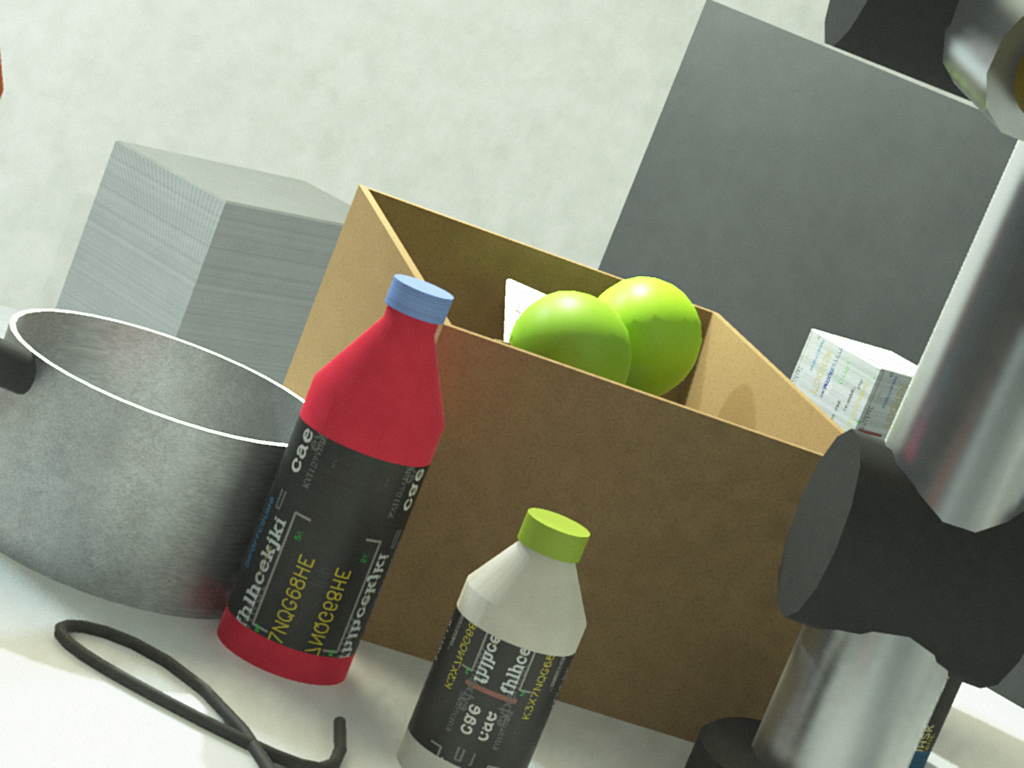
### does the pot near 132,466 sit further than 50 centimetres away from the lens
yes

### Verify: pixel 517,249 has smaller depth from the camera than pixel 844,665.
no

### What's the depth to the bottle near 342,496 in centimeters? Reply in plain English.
The bottle near 342,496 lies at roughly 113.6 centimetres from the camera.

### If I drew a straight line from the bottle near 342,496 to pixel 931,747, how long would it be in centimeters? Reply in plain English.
Straight-line distance, the bottle near 342,496 to pixel 931,747: 44.7 centimetres.

